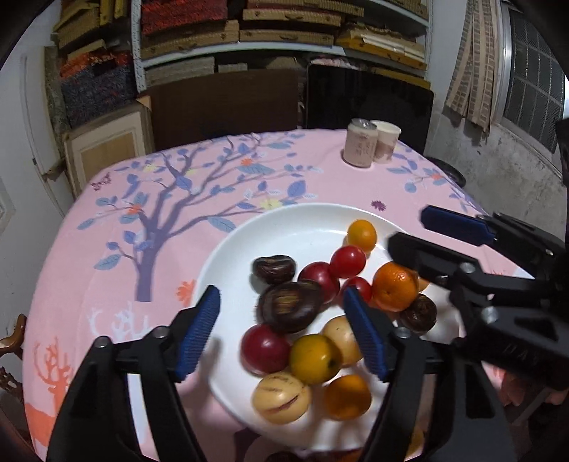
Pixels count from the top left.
distance camera the surface at column 229, row 141
A. 324 mm
B. 474 mm
C. 221 mm
D. 151 mm

B. 474 mm

Does the surface at column 164, row 200 or the surface at column 404, row 285 sit farther from the camera?
A. the surface at column 404, row 285
B. the surface at column 164, row 200

B. the surface at column 164, row 200

Out of the surface at column 432, row 166 and the surface at column 254, row 185, which is closer in?
A. the surface at column 254, row 185
B. the surface at column 432, row 166

A. the surface at column 254, row 185

Guess how far the surface at column 153, row 159 is from the lens.
A. 427 mm
B. 224 mm

A. 427 mm

What is the true 3D distance from the surface at column 404, row 285 to the surface at column 229, row 141?
A. 267 mm
B. 466 mm

B. 466 mm

From where this photo was taken, how far away is the surface at column 266, row 119?
A. 1112 mm
B. 794 mm

A. 1112 mm

If you measured straight from the surface at column 432, row 166 to the surface at column 266, row 119 with a ruler, what would you get?
A. 1463 mm
B. 947 mm

B. 947 mm

Kindly provide the distance between the surface at column 164, row 200 and the surface at column 254, row 185.
A. 714 mm
B. 331 mm
C. 153 mm

C. 153 mm

